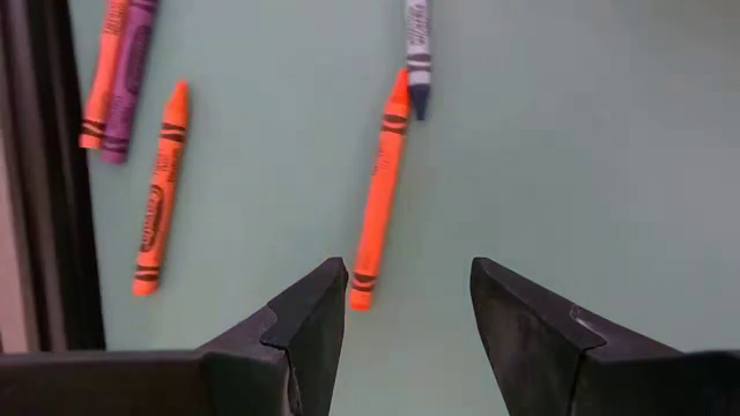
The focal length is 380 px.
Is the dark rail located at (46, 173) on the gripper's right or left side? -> Should be left.
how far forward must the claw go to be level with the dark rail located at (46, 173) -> That'd be 46mm.
